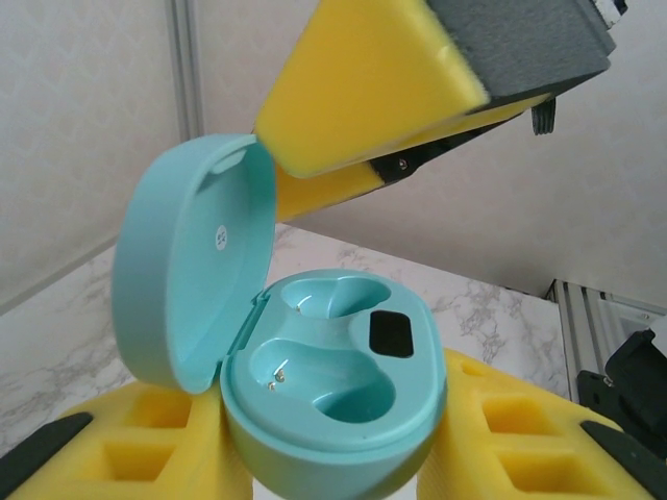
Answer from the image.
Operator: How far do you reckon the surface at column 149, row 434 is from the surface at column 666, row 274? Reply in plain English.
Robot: Looks like 80.4 cm.
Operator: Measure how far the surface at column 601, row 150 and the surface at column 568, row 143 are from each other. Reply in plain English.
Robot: About 4.6 cm.
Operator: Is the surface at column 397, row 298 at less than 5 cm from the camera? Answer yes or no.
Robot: no
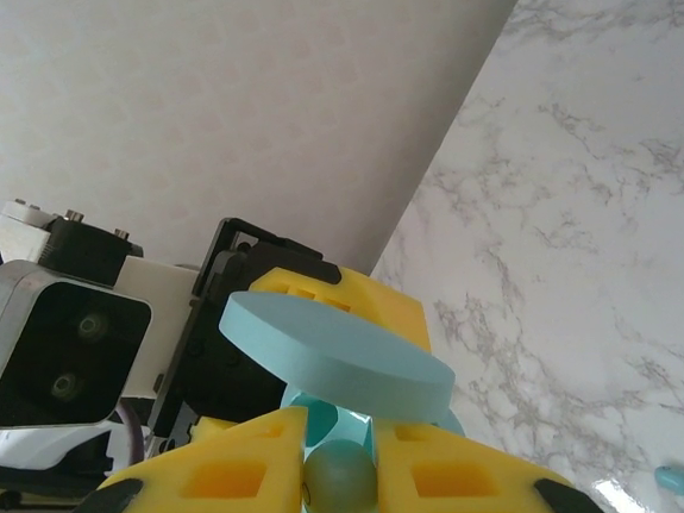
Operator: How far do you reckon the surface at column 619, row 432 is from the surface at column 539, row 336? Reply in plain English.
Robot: Looks like 10.8 cm.
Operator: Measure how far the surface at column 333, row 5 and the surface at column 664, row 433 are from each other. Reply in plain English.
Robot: About 58.0 cm.
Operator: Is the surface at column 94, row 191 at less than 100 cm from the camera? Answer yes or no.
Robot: yes
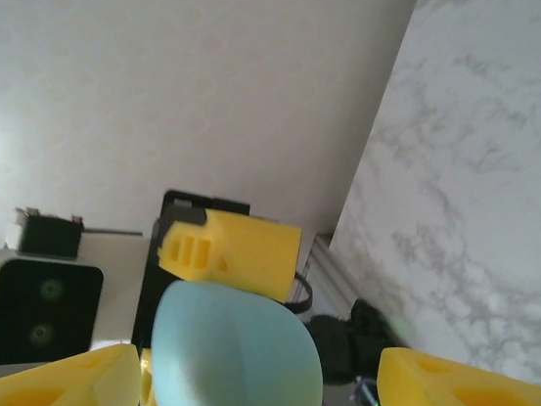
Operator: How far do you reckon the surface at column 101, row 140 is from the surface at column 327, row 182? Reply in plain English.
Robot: Looks like 43.6 cm.
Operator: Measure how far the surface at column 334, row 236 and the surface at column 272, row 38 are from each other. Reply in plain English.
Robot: About 38.8 cm.
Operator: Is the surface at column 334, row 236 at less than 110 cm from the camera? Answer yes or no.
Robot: yes
